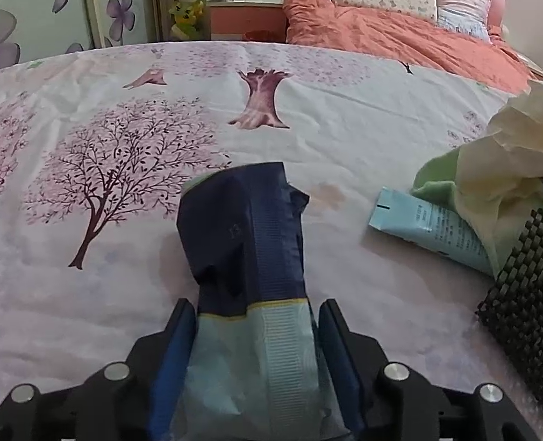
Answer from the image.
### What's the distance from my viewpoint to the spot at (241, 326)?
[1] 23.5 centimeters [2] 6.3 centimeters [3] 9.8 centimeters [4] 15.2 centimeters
[3] 9.8 centimeters

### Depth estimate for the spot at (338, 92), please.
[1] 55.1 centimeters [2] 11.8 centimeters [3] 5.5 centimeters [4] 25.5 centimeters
[4] 25.5 centimeters

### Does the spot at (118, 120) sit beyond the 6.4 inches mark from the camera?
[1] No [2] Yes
[2] Yes

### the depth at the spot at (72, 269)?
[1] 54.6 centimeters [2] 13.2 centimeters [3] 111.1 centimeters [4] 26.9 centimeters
[2] 13.2 centimeters

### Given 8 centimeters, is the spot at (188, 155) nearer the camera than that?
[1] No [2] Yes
[1] No

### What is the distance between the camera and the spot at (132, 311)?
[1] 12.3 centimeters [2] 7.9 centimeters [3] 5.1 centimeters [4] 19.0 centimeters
[1] 12.3 centimeters

